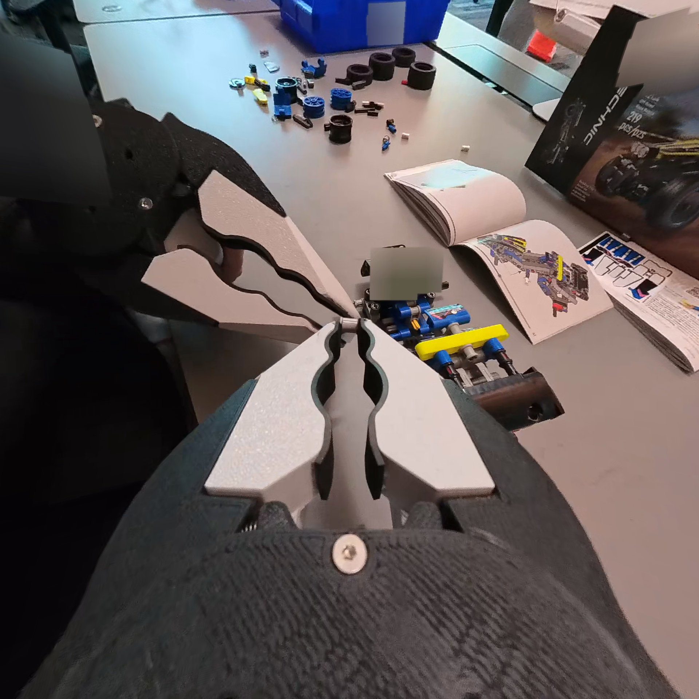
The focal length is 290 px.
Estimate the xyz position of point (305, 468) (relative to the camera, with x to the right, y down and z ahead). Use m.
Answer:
(-0.010, 0.028, 0.068)

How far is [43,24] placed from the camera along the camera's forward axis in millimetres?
863

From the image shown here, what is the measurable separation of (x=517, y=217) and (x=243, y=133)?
1.174ft

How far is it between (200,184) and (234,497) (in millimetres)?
145

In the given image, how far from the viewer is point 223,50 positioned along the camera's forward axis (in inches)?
20.05

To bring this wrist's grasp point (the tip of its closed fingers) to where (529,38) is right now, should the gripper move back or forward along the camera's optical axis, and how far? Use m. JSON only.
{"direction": "forward", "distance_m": 1.836}

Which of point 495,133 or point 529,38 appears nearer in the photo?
point 495,133

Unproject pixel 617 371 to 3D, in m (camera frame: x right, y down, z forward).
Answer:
(0.221, 0.018, 0.242)

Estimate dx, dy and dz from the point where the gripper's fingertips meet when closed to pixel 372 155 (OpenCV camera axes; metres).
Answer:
(0.030, -0.236, 0.226)

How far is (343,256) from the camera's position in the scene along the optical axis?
0.29m

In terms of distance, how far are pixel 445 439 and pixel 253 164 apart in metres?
0.40

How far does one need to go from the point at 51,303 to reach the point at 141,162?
0.13m

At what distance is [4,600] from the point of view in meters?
0.14

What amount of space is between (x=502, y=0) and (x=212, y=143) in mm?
2819

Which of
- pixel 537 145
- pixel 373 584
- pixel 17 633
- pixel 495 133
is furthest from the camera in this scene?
pixel 495 133

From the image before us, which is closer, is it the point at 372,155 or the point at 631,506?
the point at 631,506

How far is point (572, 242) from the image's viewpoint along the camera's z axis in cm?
31.6

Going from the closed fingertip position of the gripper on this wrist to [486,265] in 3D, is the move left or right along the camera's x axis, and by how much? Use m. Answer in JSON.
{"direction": "right", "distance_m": 0.124}

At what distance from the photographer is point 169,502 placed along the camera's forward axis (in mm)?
61

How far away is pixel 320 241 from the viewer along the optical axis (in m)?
0.30

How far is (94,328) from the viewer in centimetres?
21.7

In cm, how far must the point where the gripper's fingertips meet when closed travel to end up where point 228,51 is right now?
65.0

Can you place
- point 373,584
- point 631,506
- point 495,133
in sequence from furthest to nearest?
point 495,133 > point 631,506 > point 373,584

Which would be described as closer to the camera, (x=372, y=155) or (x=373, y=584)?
(x=373, y=584)

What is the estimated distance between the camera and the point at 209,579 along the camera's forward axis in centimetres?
4.7

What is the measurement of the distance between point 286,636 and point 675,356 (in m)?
0.35

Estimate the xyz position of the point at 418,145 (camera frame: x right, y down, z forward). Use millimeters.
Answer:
(94, -277, 398)
